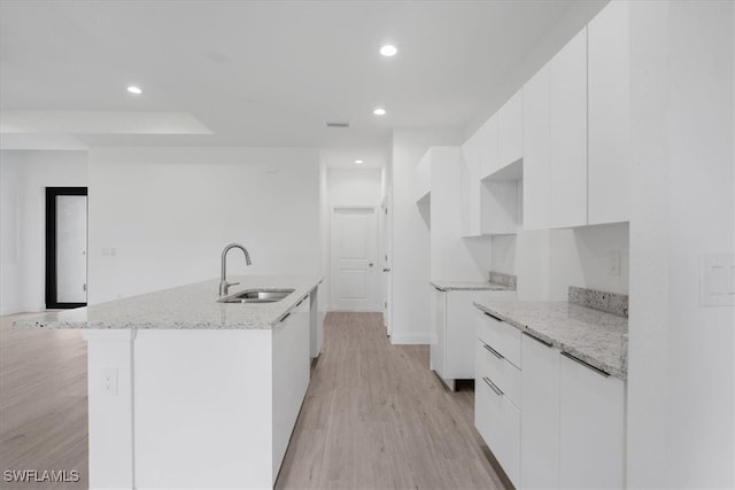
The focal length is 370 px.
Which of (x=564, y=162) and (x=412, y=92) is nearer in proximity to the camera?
(x=564, y=162)

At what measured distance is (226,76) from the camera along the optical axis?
131 inches

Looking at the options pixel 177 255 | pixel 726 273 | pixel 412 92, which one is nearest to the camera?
pixel 726 273

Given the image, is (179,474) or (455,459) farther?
(455,459)

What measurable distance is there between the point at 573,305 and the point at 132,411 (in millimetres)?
2221

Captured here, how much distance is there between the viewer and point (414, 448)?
2180mm

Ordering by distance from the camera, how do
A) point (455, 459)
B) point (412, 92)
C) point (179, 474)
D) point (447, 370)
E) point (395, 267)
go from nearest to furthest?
point (179, 474), point (455, 459), point (447, 370), point (412, 92), point (395, 267)

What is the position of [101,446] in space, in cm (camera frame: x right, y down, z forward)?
(-110, 83, 153)

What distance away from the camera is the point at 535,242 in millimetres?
2645

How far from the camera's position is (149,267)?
224 inches

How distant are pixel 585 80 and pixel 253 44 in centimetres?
233

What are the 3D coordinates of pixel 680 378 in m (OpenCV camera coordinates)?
(0.68, 0.29, 0.81)

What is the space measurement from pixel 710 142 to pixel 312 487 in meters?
2.02

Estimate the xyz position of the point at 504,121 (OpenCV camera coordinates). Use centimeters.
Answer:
(89, -80, 239)

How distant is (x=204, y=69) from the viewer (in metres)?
3.20

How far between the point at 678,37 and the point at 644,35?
8 cm

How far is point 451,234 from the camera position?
11.5 feet

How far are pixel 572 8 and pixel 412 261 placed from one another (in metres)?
2.94

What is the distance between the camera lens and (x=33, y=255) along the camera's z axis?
6.47 m

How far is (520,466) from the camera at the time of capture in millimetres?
1574

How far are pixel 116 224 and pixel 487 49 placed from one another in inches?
222

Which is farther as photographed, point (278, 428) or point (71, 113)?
point (71, 113)

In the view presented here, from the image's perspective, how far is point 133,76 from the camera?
3420 mm
